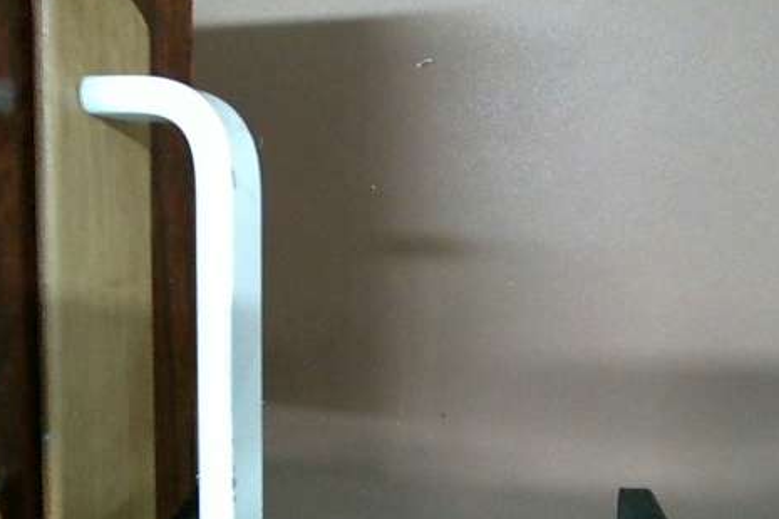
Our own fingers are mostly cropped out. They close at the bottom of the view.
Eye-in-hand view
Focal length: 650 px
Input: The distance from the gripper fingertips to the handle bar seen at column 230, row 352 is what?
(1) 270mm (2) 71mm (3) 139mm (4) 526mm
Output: 2
